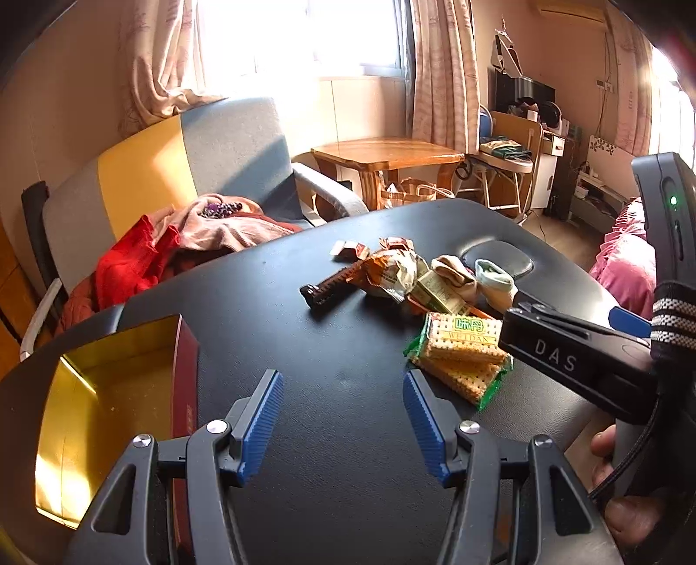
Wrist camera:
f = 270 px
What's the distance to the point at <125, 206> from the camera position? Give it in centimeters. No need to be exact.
about 69 cm
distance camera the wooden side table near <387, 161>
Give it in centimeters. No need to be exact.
about 83 cm
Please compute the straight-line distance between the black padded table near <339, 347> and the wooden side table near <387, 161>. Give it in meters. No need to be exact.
about 0.77 m
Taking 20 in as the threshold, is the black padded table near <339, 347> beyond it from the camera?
nope
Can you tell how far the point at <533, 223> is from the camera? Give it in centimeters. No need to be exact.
about 157 cm
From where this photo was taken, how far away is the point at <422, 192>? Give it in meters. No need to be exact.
about 0.98 m
